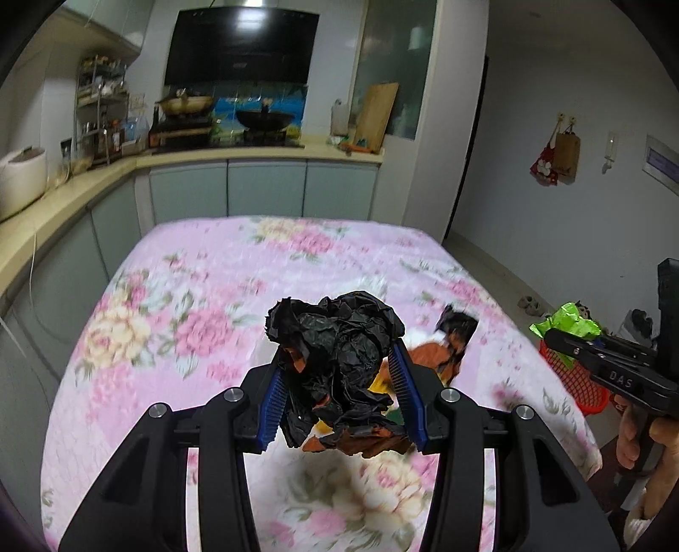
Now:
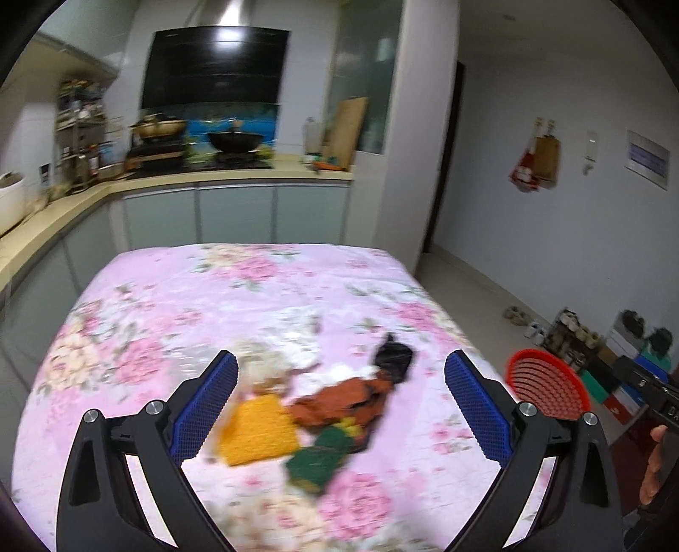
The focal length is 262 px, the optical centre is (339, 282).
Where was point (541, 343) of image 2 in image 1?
hidden
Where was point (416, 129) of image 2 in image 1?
[447, 117]
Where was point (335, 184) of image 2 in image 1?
[366, 166]
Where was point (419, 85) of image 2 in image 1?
[451, 76]
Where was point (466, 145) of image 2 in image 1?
[487, 134]
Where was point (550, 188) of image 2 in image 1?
[569, 184]
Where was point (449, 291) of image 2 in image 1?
hidden
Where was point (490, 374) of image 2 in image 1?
[530, 347]
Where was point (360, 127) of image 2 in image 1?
[390, 112]
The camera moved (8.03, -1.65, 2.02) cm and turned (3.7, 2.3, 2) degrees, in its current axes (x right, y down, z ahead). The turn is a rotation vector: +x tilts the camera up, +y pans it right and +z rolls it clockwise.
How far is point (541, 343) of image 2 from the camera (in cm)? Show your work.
Match in image 1: hidden, so can't triangulate
Depth by eye ~ 140.0 cm
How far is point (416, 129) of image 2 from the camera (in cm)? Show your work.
Match in image 1: (447, 117)
Lens distortion: too large to triangulate
Depth by eye ~ 96.2 cm
